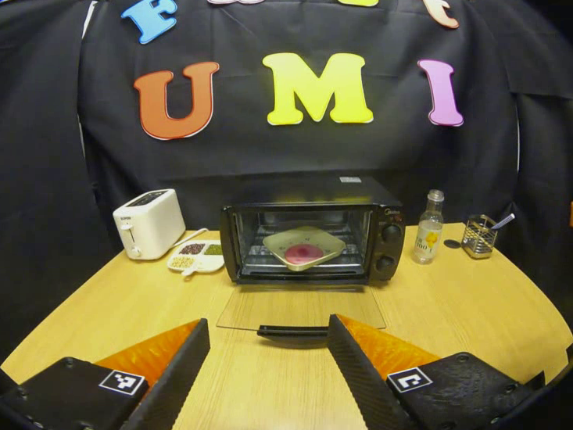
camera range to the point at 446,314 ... 34.6 cm.
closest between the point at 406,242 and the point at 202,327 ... The point at 202,327.
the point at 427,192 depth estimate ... 76.4 cm.
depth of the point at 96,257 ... 69.6 cm.
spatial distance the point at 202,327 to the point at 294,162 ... 67.0 cm.
